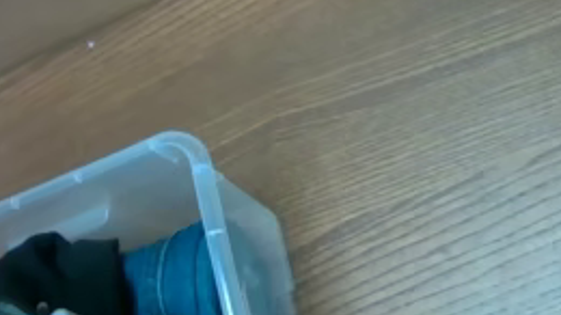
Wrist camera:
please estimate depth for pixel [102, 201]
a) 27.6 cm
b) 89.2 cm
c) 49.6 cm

c

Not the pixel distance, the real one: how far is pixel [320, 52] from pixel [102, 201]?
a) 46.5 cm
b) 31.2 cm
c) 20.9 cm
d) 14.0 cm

c

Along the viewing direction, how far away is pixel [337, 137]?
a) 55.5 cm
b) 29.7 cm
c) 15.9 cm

a

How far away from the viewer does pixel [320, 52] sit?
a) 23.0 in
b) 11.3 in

a

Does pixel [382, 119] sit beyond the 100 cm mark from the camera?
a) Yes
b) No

b

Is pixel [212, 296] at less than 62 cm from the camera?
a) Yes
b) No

a

